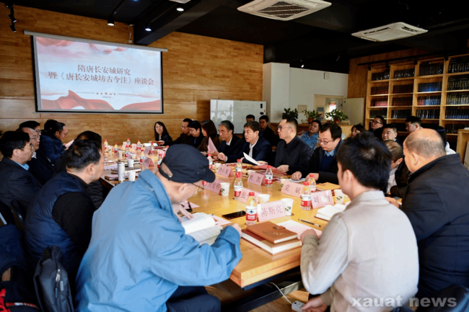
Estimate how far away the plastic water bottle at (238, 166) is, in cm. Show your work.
Edges: (240, 160), (240, 174)
Actual span ~ 15.1 cm
Span in pixels = 174 - 160 = 14 px
Focal length ~ 290 px
Distance from the camera = focal length * actual span / span in pixels = 290 * 15.1 / 14 = 312.8 cm
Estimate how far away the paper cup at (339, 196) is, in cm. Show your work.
Edges: (339, 189), (339, 203)
Actual span ~ 11.0 cm
Span in pixels = 203 - 189 = 14 px
Distance from the camera = focal length * actual span / span in pixels = 290 * 11.0 / 14 = 227.9 cm
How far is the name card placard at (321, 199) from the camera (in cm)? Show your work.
Edges: (311, 201), (332, 196)
Actual span ~ 16.1 cm
Span in pixels = sqrt((332 - 311)**2 + (201 - 196)**2) = 22 px
Distance from the camera = focal length * actual span / span in pixels = 290 * 16.1 / 22 = 212.2 cm
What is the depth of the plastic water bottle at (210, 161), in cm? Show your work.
Edges: (208, 153), (211, 170)
Actual span ~ 22.1 cm
Span in pixels = sqrt((211 - 208)**2 + (170 - 153)**2) = 17 px
Distance from the camera = focal length * actual span / span in pixels = 290 * 22.1 / 17 = 377.0 cm
